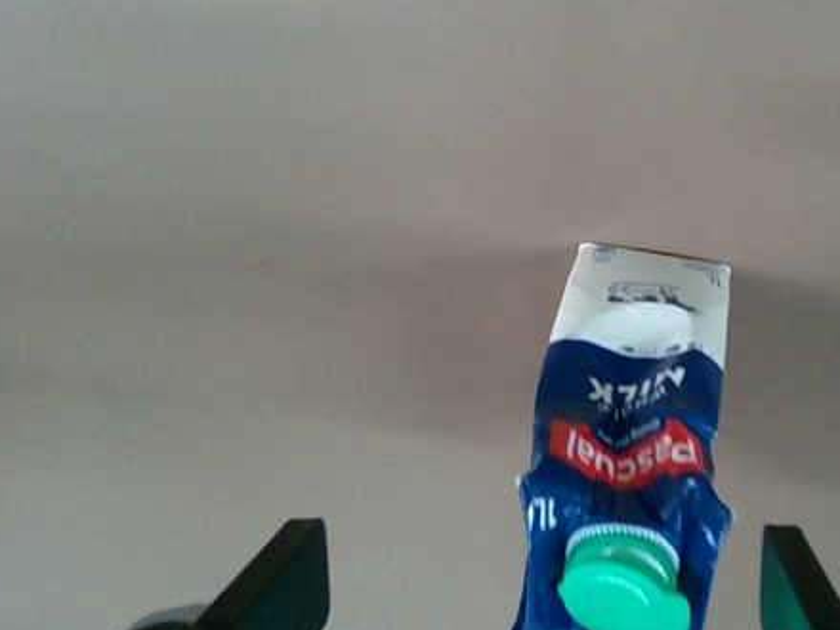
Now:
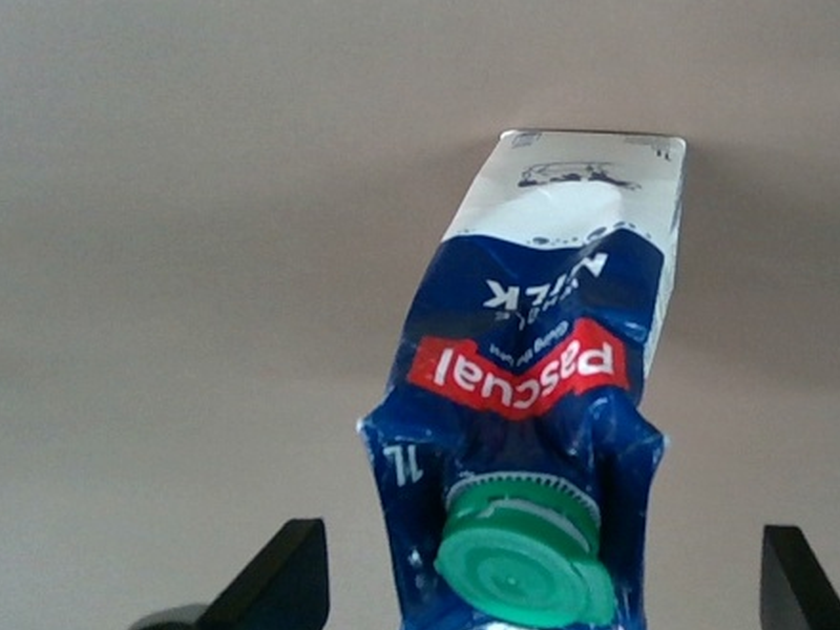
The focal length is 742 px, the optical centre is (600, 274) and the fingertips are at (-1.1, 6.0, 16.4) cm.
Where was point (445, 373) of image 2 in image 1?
[572, 449]
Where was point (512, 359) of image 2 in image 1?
[612, 442]
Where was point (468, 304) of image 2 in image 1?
[578, 395]
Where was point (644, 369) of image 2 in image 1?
[712, 460]
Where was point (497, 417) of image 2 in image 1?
[606, 485]
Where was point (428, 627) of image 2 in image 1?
out of view
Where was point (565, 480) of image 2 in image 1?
[661, 537]
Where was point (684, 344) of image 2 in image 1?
[727, 438]
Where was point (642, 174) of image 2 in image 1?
[703, 300]
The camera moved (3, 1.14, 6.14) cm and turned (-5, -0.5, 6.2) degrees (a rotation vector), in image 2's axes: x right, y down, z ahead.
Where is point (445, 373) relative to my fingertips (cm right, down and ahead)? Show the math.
Same point in image 1: (572, 449)
Lens distortion: small
With the camera's turn undone = (572, 449) rotated by (5, 0.5, -6.2) degrees = (594, 384)
Shift in x = 594 - 445 = 149 px
Pixels from centre = 594 - 600 = -6 px
Depth = (focal length · move right - pixels from centre · move ahead) / shift = (742 · 3 - (-6) · 6.14) / 149 = (2226 - (-36.84)) / 149 = 2262.84 / 149 = 15.2 cm
Right of the camera = (x - centre x) · depth / focal length = (445 - 600) · 15.2 / 742 = -3.2 cm
Down from the camera = (y - centre y) · depth / focal length = (373 - 274) · 15.2 / 742 = 2.0 cm
From the fingertips = (right, down, depth) - fingertips = (-3.2, 2.0, 15.2) - (-1.1, 6.0, 16.4) = (-2.1, -4.0, -1.2) cm
Would closing now pinch that exact spot? no
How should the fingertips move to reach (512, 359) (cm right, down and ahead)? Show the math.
Same point in image 1: (612, 442)
Lens distortion: small
With the camera's turn undone = (612, 442) rotated by (5, 0.5, -6.2) degrees = (633, 373)
Shift in x = 633 - 512 = 121 px
Pixels from centre = 633 - 600 = 33 px
Depth = (focal length · move right - pixels from centre · move ahead) / shift = (742 · 3 - 33 · 6.14) / 121 = (2226 - 202.62) / 121 = 2023.38 / 121 = 16.7 cm
Right of the camera = (x - centre x) · depth / focal length = (512 - 600) · 16.7 / 742 = -2.0 cm
Down from the camera = (y - centre y) · depth / focal length = (359 - 274) · 16.7 / 742 = 1.9 cm
From the fingertips = (right, down, depth) - fingertips = (-2.0, 1.9, 16.7) - (-1.1, 6.0, 16.4) = (-0.9, -4.1, 0.3) cm
Would closing now pinch that exact spot? no
